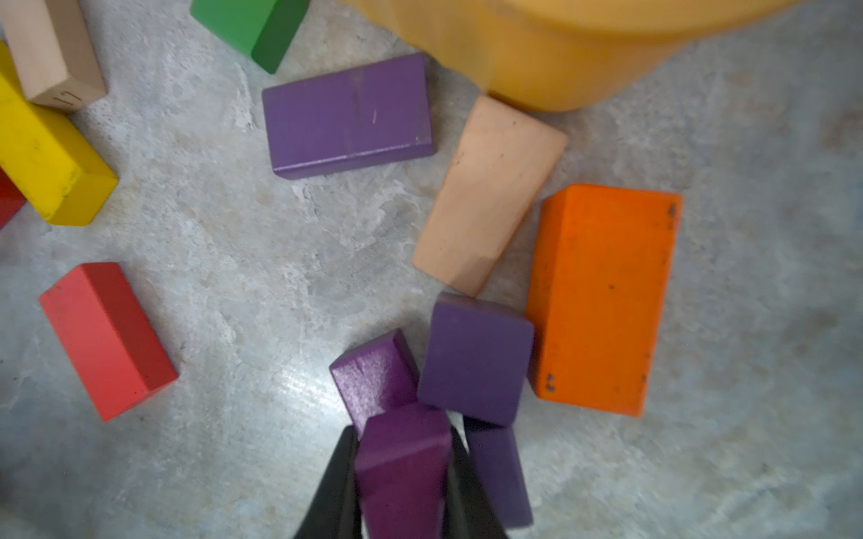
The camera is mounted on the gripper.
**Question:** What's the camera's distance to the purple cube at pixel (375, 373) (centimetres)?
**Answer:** 10.1 cm

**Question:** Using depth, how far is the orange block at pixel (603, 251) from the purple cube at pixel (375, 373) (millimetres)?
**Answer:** 76 mm

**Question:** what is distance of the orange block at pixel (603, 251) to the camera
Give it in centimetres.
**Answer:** 8.1 cm

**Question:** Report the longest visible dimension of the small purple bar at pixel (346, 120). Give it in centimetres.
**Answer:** 5.6 cm

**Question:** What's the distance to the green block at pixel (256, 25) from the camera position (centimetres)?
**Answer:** 10.1 cm

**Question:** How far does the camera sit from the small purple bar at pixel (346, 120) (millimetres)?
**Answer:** 101 mm

